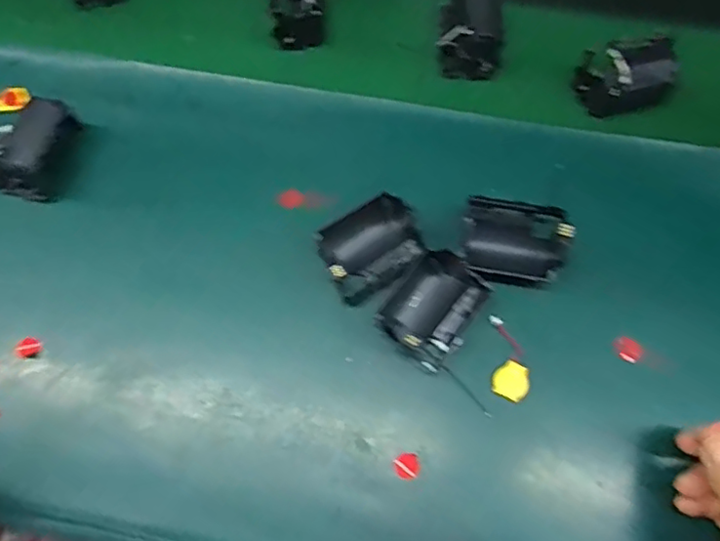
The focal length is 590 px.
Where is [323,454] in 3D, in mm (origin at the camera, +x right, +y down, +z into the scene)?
(-24, 120, 383)

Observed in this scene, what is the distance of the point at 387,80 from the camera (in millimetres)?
493

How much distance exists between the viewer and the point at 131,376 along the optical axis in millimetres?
411

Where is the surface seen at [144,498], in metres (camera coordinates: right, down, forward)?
(-0.139, 0.147, 0.377)

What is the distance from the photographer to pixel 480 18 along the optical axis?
1.585ft

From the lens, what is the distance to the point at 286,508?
370 millimetres

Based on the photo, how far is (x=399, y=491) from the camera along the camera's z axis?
371 mm

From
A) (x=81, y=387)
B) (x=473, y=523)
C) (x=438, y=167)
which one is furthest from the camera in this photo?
(x=438, y=167)

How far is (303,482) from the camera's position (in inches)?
14.81

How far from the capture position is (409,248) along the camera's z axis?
42.5 cm

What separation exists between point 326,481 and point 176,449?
103 mm

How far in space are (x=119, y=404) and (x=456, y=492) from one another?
0.233 meters

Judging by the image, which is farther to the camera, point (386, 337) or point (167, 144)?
point (167, 144)

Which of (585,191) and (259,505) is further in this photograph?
(585,191)

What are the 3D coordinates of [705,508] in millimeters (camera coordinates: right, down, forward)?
(205, 141, 348)

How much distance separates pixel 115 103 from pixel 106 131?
2.5 centimetres

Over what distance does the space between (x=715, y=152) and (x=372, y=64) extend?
0.928ft

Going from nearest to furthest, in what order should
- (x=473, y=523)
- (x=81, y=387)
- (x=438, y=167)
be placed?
(x=473, y=523) → (x=81, y=387) → (x=438, y=167)

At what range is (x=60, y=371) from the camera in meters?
0.410

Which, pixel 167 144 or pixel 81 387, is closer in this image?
pixel 81 387

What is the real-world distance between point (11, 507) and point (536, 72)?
50.4 cm

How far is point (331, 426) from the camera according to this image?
39.0 cm

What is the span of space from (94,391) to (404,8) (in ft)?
1.329
